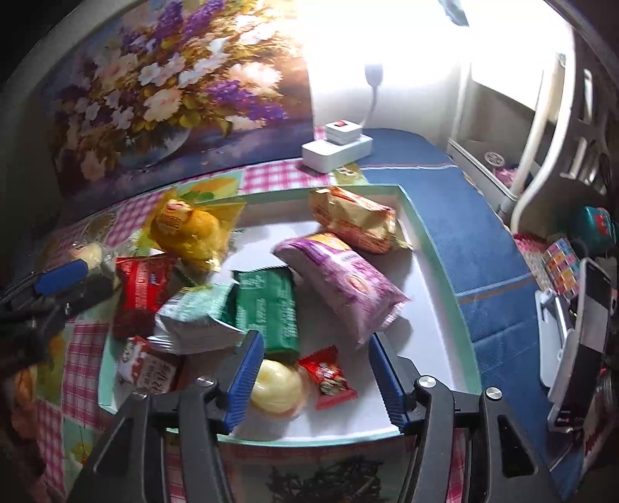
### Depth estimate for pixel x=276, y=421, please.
0.142m

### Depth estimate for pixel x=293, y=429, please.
0.138m

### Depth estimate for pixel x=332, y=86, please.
0.358m

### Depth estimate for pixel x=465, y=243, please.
0.229m

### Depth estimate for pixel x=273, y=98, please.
0.285m

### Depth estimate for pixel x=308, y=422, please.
0.141m

